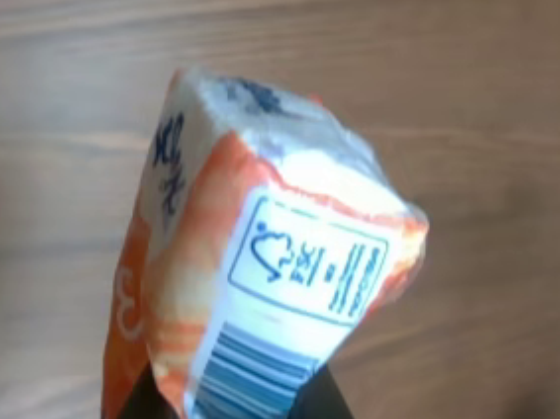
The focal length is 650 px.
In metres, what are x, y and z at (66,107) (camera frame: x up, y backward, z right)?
(0.067, -0.408, -0.141)

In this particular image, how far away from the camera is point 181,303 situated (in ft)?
0.248

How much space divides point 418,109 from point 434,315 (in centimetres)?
16.6

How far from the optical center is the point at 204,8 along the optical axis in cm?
44.6

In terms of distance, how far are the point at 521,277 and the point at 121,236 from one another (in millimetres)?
349

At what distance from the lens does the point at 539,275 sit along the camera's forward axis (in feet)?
1.941

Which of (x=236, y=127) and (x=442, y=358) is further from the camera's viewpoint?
(x=442, y=358)

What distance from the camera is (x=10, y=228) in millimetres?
397

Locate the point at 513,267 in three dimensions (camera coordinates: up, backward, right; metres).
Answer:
(-0.048, -0.578, 0.195)

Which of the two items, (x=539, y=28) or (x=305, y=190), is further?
(x=539, y=28)

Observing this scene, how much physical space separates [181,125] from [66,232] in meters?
0.350

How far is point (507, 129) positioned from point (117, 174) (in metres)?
0.337

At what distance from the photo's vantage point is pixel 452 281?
1.807ft

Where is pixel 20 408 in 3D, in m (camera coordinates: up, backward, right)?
(-0.128, -0.405, -0.167)

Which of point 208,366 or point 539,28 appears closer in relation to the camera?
point 208,366

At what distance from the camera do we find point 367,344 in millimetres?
518

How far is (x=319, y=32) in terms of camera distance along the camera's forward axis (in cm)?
48.7

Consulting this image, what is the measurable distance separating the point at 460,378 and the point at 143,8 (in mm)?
388

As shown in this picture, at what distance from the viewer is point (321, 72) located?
0.490m

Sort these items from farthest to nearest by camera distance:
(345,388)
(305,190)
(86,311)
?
(345,388) → (86,311) → (305,190)

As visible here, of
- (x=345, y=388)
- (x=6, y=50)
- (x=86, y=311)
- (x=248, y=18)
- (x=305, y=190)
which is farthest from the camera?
(x=345, y=388)

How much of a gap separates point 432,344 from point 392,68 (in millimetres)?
225

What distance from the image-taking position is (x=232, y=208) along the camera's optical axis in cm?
7.2
